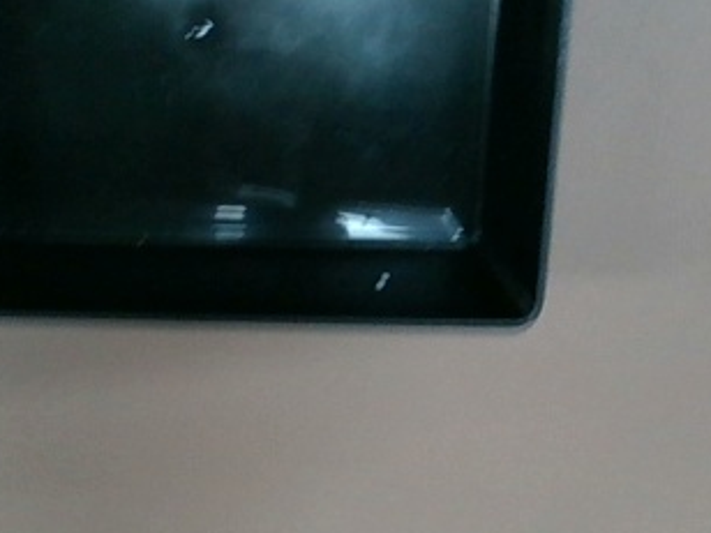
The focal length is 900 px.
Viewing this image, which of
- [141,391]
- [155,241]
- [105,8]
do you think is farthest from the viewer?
[141,391]

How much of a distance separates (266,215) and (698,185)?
230 millimetres

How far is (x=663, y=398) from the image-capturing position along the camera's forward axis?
1.702ft

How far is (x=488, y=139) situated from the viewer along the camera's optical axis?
46.4 centimetres

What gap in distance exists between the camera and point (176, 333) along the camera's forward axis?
0.50 meters

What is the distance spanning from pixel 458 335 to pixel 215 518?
18.0 cm

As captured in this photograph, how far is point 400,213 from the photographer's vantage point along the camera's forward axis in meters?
0.47

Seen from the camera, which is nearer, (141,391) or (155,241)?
(155,241)

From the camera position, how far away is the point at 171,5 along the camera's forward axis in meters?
0.44

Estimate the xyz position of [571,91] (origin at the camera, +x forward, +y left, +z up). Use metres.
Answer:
(0.464, -0.111, 0.091)

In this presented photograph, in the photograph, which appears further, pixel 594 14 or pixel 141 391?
pixel 141 391

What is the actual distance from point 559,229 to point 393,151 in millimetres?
101

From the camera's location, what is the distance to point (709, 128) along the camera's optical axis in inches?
18.61

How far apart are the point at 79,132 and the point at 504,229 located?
22.3 centimetres

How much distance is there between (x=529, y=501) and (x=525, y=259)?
18.2 cm

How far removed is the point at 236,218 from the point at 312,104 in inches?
2.82

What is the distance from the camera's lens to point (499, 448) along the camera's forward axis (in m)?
0.52

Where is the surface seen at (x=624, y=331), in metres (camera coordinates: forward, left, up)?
(0.505, -0.150, -0.036)

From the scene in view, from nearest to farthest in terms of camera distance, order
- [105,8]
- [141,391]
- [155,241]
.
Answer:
[105,8] < [155,241] < [141,391]

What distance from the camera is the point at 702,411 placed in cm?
52.3

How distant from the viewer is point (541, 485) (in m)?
0.53

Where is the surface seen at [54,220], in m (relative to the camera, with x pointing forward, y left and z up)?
(0.466, 0.159, 0.024)

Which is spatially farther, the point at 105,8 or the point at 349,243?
the point at 349,243
